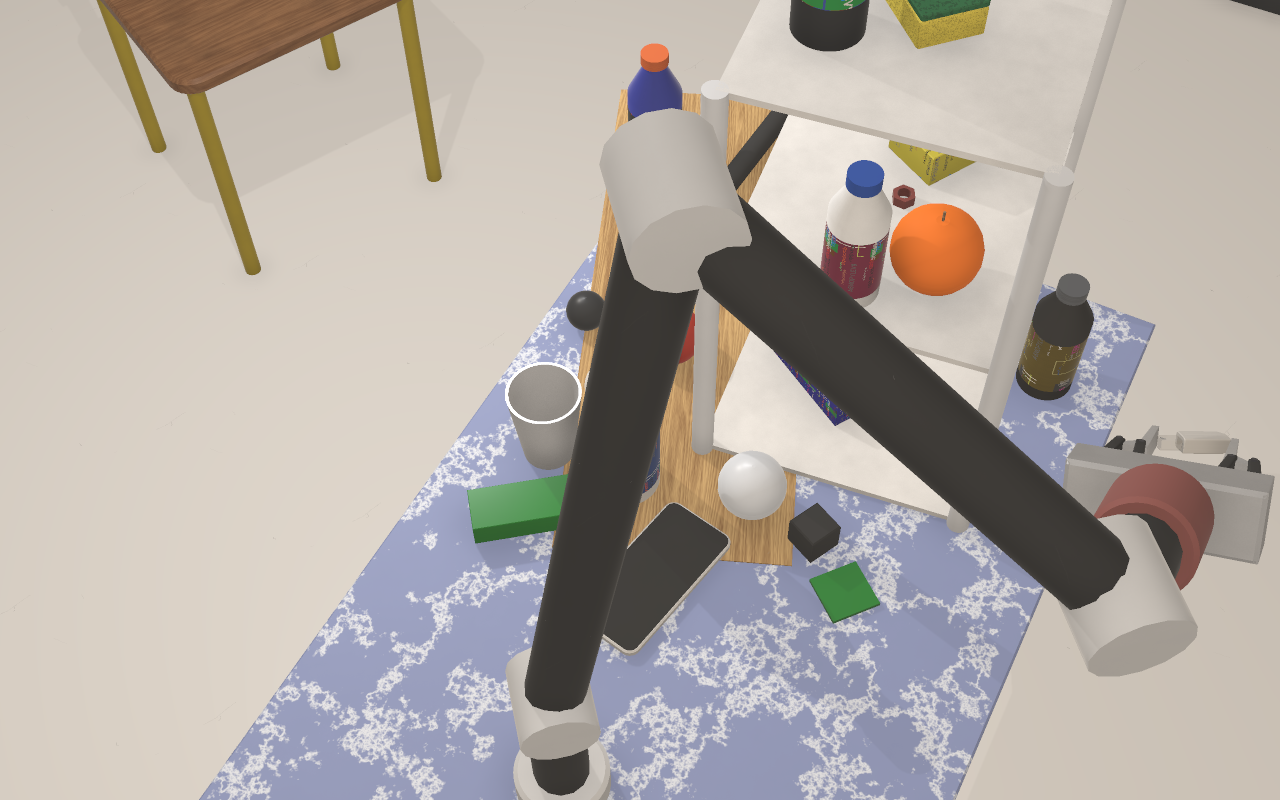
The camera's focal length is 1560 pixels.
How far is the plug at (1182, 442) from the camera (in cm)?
109.0
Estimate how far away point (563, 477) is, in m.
1.52
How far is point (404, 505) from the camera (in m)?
2.49
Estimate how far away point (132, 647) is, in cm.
234.8
